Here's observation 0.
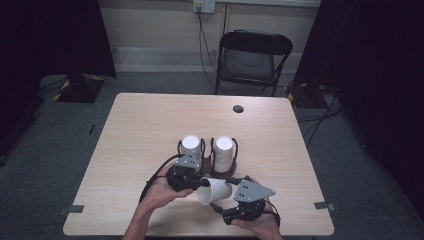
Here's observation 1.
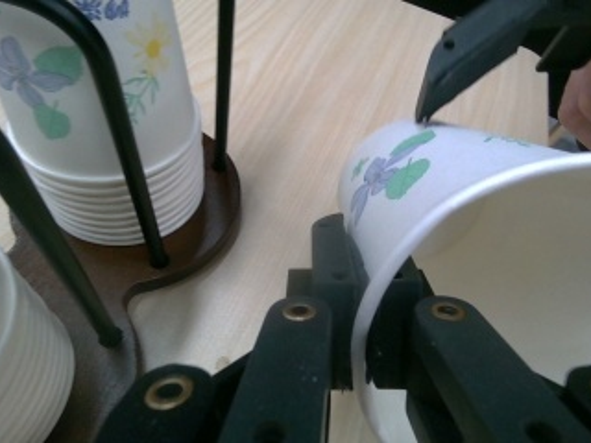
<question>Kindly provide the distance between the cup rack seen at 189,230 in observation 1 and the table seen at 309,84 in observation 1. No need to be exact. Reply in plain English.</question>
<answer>Around 16 cm, point to point.</answer>
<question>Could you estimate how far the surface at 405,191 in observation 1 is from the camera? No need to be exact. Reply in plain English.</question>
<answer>Depth: 8 cm.</answer>
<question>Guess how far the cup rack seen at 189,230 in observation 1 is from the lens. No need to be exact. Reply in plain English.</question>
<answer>The depth is 20 cm.</answer>
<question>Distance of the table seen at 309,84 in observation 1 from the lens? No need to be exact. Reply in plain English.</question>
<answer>30 cm, roughly.</answer>
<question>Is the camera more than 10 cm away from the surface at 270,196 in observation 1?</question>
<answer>Yes.</answer>
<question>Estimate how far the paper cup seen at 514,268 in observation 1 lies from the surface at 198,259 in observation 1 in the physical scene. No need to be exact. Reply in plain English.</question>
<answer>About 13 cm apart.</answer>
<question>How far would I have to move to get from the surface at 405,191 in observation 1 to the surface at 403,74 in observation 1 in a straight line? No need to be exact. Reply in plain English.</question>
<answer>27 cm</answer>
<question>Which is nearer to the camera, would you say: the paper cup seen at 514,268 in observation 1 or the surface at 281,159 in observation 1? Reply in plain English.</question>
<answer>The paper cup seen at 514,268 in observation 1 is closer.</answer>
